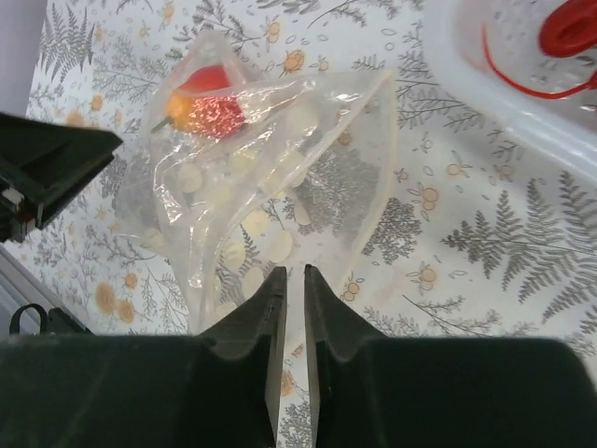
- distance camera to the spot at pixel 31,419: 0.030 m
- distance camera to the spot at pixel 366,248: 0.296 m
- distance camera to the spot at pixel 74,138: 0.254 m
